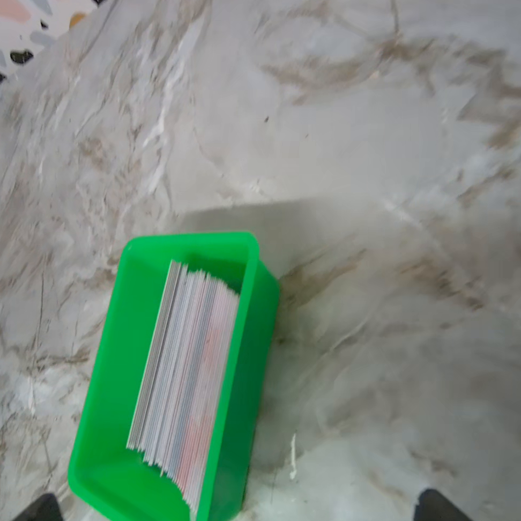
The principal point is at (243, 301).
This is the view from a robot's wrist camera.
- Give the coordinates of the credit cards relative to where the fingertips meet when the gripper is closed, in meters, camera axes x right, y down, z forward.
= (-0.021, -0.020, 0.067)
